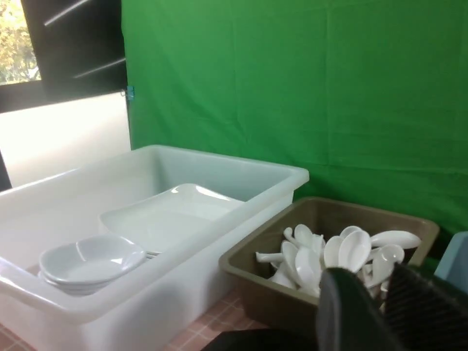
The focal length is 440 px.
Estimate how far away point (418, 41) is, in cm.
63.1
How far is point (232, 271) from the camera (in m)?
0.575
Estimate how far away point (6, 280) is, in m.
0.482
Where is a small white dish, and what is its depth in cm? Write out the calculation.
Location: (94, 260)
Edges: (44, 275), (141, 247)
Size in pixels = √((141 - 44)² + (275 - 247)²) = 101 px
Actual size ≈ 12.2 cm
Depth = focal length × actual size / size in pixels = 440 × 12.2 / 101 = 53.1 cm
